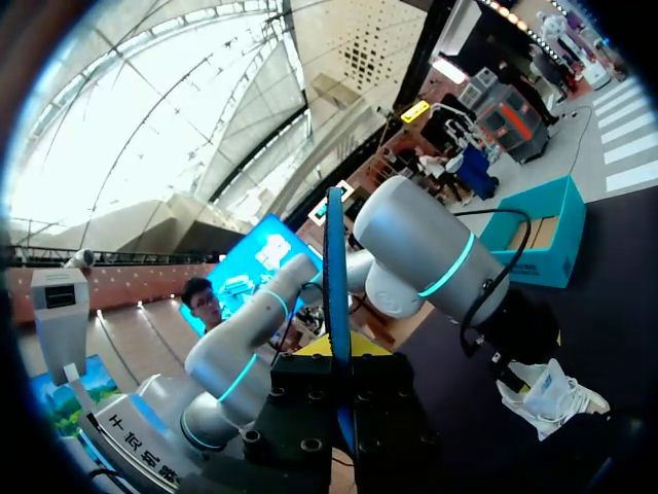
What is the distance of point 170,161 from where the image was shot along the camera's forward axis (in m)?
3.104

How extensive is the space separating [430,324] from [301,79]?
253.86 inches

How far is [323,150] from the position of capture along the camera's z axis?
19.574ft

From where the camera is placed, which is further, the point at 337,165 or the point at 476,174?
the point at 337,165

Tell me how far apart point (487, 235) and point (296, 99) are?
6.187m

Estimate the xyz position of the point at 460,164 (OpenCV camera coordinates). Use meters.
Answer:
(1.866, -1.423, 2.898)

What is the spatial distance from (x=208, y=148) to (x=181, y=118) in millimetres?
1192

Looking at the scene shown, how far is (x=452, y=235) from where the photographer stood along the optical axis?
20.1 centimetres

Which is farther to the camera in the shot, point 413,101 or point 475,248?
point 413,101

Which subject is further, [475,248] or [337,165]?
[337,165]

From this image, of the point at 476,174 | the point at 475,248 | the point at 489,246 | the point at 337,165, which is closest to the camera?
the point at 475,248

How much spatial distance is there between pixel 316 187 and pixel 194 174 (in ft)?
13.019

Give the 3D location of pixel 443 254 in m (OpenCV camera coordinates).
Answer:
(0.099, 0.001, 0.199)

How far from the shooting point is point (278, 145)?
5.527 meters

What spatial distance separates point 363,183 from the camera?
22.258ft

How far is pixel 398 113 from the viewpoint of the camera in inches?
218.02

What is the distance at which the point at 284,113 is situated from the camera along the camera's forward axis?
4975 mm

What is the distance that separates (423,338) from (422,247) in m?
0.727

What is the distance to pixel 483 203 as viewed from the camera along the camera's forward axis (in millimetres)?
3005

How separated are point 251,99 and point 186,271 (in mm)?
4107

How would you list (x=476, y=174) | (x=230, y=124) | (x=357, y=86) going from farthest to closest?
(x=357, y=86), (x=230, y=124), (x=476, y=174)

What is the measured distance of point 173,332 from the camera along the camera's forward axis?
7.413ft

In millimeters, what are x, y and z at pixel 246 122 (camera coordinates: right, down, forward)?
(-2373, -3183, 4225)
